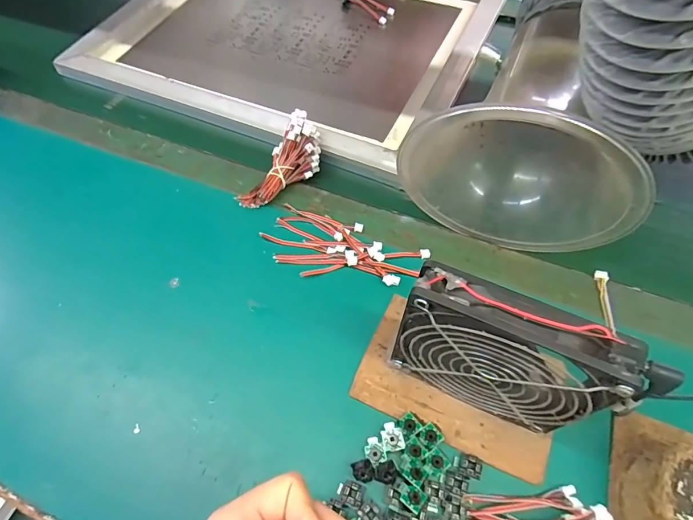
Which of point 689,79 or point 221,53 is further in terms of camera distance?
point 221,53

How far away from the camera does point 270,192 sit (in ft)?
1.360

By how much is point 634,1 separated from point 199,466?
365 millimetres

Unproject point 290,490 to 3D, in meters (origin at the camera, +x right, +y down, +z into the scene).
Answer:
(-0.028, 0.113, 0.198)

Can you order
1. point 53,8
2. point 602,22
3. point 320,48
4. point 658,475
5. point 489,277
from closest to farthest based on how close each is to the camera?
1. point 602,22
2. point 658,475
3. point 489,277
4. point 320,48
5. point 53,8

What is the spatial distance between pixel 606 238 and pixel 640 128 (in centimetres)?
9.5

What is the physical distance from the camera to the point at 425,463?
0.939 ft

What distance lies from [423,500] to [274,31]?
24.53 inches

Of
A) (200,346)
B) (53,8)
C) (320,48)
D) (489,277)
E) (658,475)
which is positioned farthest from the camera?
(53,8)

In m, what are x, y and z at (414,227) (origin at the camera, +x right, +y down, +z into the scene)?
(0.066, -0.032, 0.407)

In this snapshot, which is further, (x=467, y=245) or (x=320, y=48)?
(x=320, y=48)

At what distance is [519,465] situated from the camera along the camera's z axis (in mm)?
292

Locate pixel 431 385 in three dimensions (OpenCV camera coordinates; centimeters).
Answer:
(6.6, 9.8, 32.2)

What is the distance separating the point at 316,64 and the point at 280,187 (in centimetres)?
24.3

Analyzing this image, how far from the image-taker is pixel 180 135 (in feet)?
1.672

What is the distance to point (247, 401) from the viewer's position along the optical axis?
31.5 cm

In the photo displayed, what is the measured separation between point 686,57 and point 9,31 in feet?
3.304

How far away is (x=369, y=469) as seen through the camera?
279 mm

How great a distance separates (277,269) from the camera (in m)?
0.380

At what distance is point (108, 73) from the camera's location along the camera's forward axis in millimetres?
529

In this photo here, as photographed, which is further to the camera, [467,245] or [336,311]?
[467,245]

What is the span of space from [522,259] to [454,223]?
7.2cm

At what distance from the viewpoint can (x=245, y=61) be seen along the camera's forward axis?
1.879 feet
